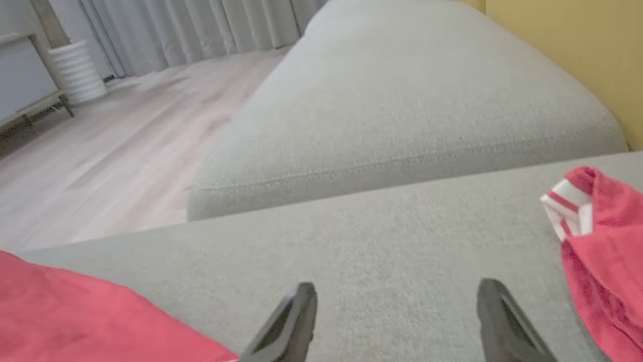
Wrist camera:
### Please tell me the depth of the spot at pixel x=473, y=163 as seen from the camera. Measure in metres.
Approximately 0.455 m

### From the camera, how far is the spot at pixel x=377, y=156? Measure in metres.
Approximately 0.485 m

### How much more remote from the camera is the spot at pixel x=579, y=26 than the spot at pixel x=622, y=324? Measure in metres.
Approximately 0.468 m

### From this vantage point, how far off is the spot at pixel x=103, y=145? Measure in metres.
Approximately 2.158 m

